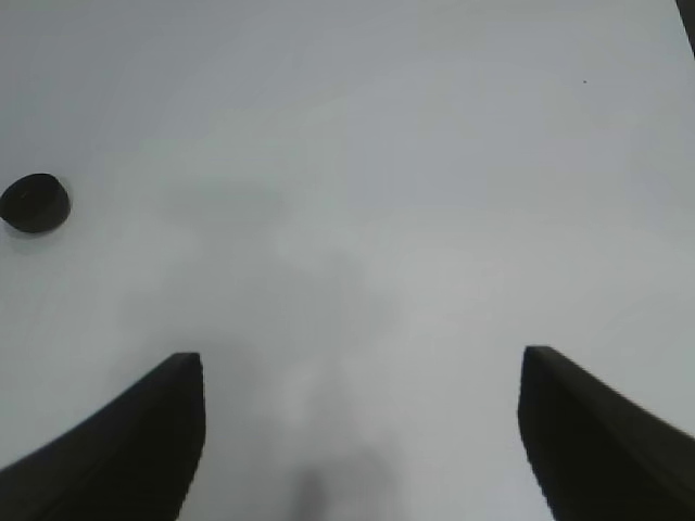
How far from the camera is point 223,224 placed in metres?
0.411

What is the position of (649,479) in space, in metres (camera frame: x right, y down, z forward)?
(0.038, 0.030, 0.069)

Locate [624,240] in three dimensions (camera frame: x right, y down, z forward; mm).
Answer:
(197, -1, 389)

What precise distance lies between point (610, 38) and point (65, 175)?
0.490 meters

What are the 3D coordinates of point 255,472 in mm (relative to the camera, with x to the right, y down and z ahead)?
(-53, 134, 318)

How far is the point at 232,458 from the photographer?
10.1 centimetres

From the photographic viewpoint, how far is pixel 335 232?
403mm

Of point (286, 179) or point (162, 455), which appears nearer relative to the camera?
point (162, 455)

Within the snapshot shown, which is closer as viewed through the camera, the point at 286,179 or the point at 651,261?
the point at 651,261

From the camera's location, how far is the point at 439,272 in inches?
15.02

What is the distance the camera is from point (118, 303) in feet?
1.247

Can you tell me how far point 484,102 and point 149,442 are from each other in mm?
439

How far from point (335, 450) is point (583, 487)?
275mm

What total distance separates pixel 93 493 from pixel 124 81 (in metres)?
0.496

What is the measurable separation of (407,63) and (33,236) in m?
0.341

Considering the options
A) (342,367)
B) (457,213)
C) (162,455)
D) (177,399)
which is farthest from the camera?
(457,213)

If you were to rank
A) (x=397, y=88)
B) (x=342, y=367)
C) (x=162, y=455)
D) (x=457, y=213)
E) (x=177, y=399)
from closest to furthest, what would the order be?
(x=162, y=455) → (x=177, y=399) → (x=342, y=367) → (x=457, y=213) → (x=397, y=88)

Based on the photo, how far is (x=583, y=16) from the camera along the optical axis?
520 mm

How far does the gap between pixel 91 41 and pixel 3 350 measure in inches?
12.29

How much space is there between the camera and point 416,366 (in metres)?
0.347

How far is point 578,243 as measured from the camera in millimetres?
389

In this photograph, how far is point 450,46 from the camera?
1.661 feet

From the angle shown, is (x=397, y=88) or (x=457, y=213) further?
(x=397, y=88)
